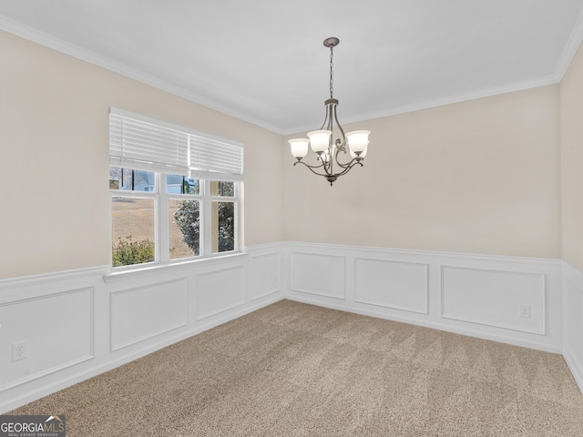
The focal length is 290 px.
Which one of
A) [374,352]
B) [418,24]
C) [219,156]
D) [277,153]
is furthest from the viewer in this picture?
[277,153]

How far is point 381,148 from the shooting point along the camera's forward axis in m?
3.98

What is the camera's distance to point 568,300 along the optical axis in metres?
2.73

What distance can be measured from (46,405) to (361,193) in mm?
3851

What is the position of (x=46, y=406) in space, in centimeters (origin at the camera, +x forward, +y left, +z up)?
(214, 179, -137)

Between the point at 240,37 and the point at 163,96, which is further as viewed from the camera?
the point at 163,96

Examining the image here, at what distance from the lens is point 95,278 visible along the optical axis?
2.57 meters

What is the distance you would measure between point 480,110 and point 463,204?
42.2 inches

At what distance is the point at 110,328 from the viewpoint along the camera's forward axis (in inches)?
105

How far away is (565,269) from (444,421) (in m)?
2.01

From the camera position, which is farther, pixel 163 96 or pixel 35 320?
pixel 163 96

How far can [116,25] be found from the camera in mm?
2152

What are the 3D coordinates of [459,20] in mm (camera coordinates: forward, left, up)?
(2105, -1207, 1423)

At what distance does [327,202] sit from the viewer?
448 centimetres

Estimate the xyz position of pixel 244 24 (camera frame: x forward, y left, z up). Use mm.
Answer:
(2133, 341, 1415)

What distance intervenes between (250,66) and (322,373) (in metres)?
2.88

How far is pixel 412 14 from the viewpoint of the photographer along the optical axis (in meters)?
2.03

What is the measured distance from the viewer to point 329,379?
250 cm

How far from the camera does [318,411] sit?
2.08 meters

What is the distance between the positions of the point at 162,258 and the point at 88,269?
2.50 ft

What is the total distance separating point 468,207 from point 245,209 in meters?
2.81

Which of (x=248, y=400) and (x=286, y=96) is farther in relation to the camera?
(x=286, y=96)

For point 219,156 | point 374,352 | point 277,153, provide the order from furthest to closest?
point 277,153 > point 219,156 > point 374,352
